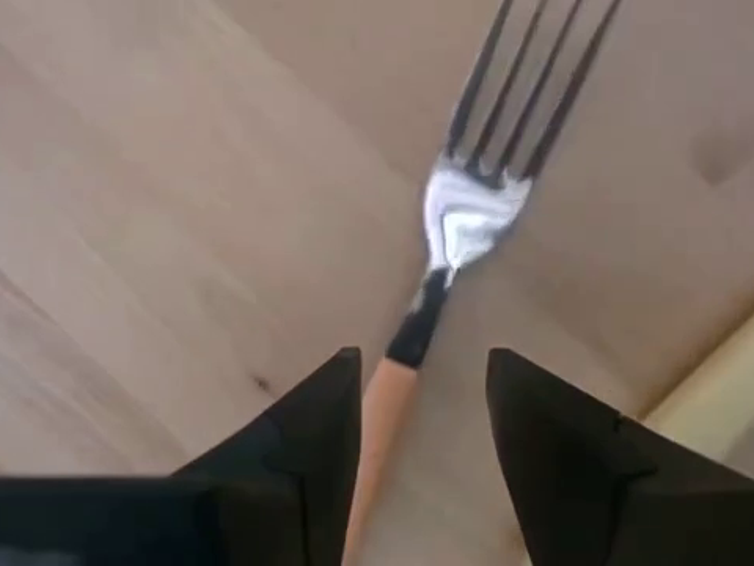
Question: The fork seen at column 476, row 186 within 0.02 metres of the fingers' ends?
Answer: no

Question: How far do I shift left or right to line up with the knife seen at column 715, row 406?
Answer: right: 0.060 metres

